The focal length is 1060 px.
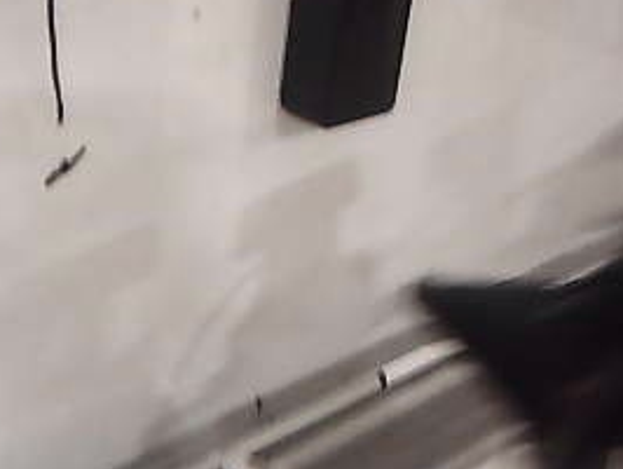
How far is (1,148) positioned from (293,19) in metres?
0.140

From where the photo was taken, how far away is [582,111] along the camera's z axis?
65.5cm

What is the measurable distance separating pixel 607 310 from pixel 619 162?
357 mm

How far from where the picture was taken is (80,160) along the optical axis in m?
0.400

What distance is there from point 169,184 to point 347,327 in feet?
0.585

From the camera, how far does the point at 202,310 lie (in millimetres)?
490

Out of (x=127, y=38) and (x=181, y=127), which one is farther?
(x=181, y=127)

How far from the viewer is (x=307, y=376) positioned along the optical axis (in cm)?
57.6

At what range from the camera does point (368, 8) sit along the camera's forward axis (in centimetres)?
44.1

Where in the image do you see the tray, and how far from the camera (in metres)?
[422,444], 0.597 metres

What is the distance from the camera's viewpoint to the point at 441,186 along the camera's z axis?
23.02 inches

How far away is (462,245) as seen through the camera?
0.628m

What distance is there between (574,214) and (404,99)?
0.226 m

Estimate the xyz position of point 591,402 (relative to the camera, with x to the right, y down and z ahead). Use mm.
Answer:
(91, 54, 365)

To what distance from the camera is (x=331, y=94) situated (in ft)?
1.476

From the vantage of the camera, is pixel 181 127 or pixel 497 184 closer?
pixel 181 127

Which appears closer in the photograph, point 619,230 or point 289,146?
point 289,146

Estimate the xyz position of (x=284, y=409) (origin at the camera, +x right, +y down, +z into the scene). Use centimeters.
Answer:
(-1.5, 9.2, 57.2)
